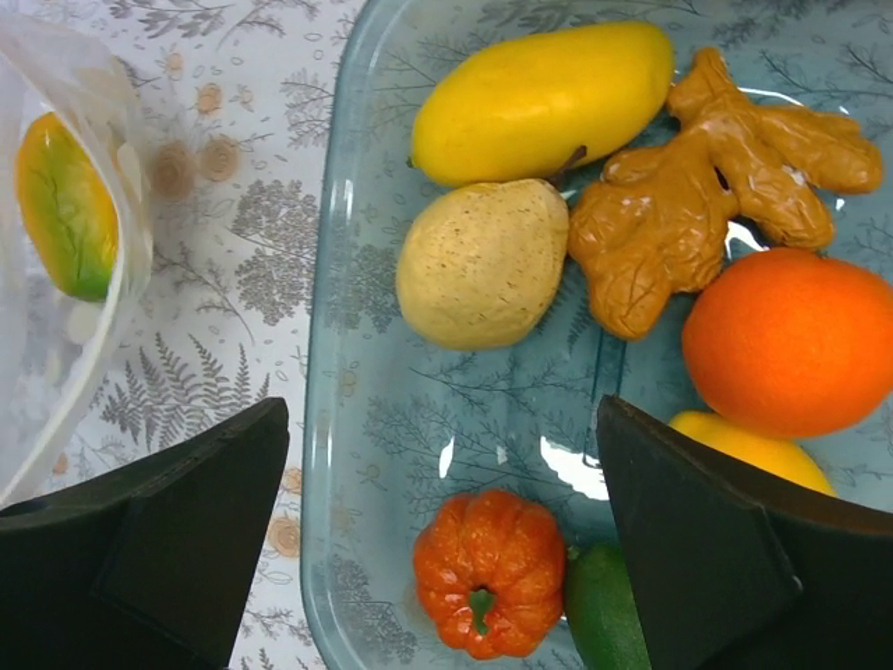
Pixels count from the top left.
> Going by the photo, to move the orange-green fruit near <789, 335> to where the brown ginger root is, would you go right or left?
Left.
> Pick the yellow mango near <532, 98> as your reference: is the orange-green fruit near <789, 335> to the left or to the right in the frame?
Right.
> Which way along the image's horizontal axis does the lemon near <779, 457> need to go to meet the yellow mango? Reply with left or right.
Left.
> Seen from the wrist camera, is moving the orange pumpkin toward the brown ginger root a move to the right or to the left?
Right.
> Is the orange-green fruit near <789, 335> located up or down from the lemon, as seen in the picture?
Up.
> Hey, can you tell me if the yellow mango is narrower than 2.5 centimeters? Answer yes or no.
No.
